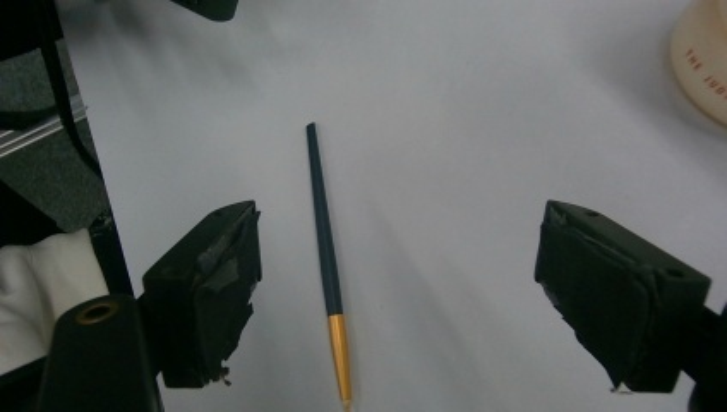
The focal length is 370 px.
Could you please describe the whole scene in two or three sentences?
A slim, dark stick-like object with a gold-coloured end, resembling a pen or brush, rests on a plain whitish surface between two black gripper fingers. A cream-coloured round object with reddish lettering is partly visible at the top right. On the left, beyond the edge of the surface, there are dark cables, grey flooring and some pale fabric-like material.
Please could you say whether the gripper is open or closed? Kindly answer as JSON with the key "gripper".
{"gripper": "open"}
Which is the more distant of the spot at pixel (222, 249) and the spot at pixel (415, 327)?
spot at pixel (415, 327)
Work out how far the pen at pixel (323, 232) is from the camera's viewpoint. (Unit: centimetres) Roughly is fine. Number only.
19
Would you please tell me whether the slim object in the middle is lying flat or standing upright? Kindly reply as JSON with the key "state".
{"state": "lying flat"}
